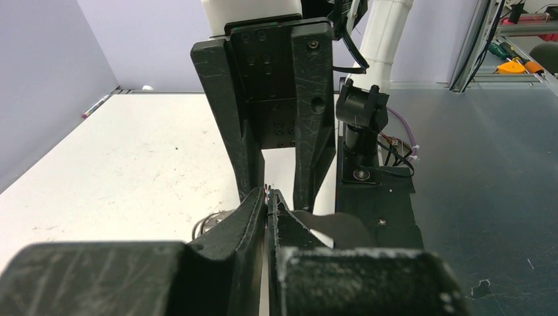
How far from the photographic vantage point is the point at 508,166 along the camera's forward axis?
52.7 centimetres

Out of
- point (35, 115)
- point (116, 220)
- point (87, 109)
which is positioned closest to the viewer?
point (116, 220)

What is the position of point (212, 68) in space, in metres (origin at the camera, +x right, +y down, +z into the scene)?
(-0.038, -0.055, 0.168)

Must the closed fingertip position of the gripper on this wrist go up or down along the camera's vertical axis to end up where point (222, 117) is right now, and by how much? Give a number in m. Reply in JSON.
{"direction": "up", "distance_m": 0.045}

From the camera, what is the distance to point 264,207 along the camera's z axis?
0.13 m

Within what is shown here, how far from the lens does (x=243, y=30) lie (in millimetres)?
167

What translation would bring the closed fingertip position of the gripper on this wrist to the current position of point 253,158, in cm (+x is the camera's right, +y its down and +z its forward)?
(-1.1, -1.9, 4.4)

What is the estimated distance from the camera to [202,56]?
16.5 centimetres

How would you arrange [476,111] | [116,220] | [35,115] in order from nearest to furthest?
[116,220]
[476,111]
[35,115]

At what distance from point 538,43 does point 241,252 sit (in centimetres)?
131.6

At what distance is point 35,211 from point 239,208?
0.65m

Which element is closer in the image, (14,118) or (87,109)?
(14,118)

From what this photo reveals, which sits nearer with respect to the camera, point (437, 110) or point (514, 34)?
point (437, 110)

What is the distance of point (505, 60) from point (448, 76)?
280 millimetres

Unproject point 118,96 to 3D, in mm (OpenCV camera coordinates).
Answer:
(-499, -205, 889)

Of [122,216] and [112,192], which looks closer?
[122,216]

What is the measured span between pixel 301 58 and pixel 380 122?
37.1cm

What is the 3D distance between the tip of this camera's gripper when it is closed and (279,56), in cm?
8.6

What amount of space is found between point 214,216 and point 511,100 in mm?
742

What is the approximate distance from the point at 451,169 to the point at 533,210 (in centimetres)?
13.3

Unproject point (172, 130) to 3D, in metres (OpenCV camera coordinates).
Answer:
(-0.268, -0.080, 0.723)

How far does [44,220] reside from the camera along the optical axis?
53.9 cm

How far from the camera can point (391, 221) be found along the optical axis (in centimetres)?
46.0

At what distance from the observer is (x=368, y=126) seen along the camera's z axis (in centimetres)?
49.5

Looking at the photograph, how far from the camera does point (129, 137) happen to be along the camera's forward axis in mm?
716

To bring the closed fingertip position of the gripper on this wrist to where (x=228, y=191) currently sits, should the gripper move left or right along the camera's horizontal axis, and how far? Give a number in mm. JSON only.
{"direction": "left", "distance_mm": 90}

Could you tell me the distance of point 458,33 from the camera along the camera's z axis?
671mm
